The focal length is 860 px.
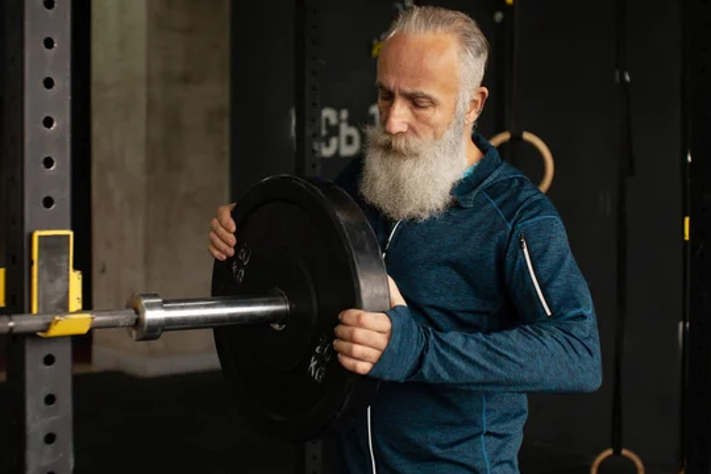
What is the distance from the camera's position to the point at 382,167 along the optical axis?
1.52 m

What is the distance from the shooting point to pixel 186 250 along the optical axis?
5.94 meters

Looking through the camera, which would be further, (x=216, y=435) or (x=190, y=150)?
(x=190, y=150)

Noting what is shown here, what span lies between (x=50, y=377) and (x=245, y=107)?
195 inches

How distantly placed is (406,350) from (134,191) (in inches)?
192

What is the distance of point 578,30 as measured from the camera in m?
3.95

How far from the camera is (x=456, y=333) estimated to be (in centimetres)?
127

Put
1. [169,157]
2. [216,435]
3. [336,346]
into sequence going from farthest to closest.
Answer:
[169,157], [216,435], [336,346]

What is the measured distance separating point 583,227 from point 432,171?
265 cm

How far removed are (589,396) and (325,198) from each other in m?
3.01

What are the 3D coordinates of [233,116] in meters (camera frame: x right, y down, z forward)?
(-0.86, -0.85, 6.10)

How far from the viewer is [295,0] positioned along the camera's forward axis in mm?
2713

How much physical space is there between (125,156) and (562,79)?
315cm

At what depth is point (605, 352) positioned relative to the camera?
3.93 meters

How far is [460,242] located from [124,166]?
15.9ft

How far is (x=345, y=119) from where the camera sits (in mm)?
5431

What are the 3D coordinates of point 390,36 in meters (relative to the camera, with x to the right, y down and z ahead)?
(0.06, -0.34, 1.45)

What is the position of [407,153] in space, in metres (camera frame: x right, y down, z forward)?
(0.09, -0.14, 1.48)

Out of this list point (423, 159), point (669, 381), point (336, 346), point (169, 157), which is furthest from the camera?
point (169, 157)

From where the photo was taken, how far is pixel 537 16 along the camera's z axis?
162 inches

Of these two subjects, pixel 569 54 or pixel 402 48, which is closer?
pixel 402 48

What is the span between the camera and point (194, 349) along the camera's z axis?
5.96 meters

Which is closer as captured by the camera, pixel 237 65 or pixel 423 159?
pixel 423 159
